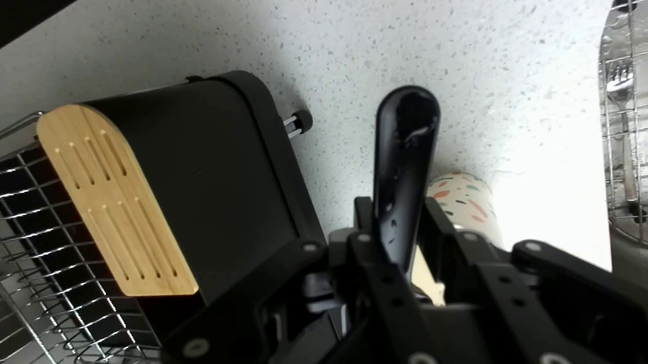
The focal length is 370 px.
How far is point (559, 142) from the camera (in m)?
0.272
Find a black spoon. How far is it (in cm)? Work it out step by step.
Position in the image: (407, 136)
Opposite edges: (374, 175), (425, 185)
Span in pixels = √((425 - 374)² + (185 - 175)²) = 52 px
Real span ≈ 1.9 cm
Distance = focal length · real span / span in pixels = 370 · 1.9 / 52 = 13.5 cm
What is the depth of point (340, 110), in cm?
33.0
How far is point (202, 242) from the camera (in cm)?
20.4
